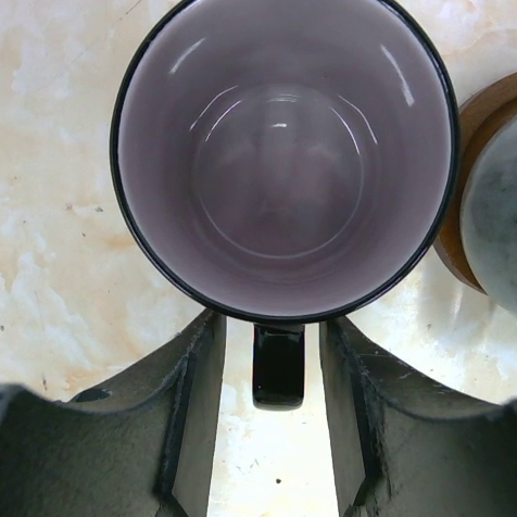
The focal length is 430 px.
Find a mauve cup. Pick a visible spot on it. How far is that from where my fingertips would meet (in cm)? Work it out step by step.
Where the fingertips would meet: pixel (273, 316), depth ≈ 14.9 cm
Mauve cup: pixel (285, 129), depth ≈ 16.1 cm
Ahead = object depth - fingertip depth = 16.1 - 14.9 = 1.2 cm
Right of the fingertips ≈ 0.5 cm
Down from the fingertips ≈ -6.9 cm
Total distance = √(ahead² + right² + down²) = √(1.2² + 0.5² + (-6.9)²) = 7.0 cm
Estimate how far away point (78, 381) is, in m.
0.210
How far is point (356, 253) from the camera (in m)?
0.140
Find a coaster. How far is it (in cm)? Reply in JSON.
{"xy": [493, 108], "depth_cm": 18.4}
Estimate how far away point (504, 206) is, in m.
0.139
